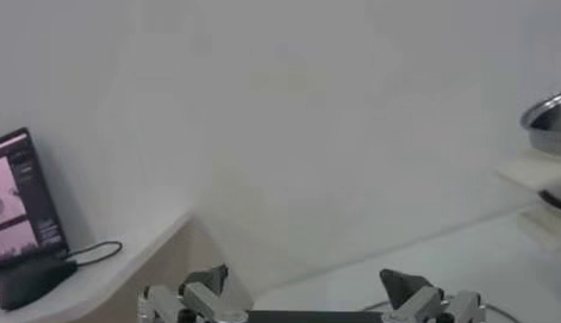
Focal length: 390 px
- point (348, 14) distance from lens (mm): 668
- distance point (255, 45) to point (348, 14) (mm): 166
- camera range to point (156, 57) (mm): 721
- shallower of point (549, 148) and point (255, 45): point (549, 148)
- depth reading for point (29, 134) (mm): 762
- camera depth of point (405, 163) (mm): 699
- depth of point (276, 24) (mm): 685
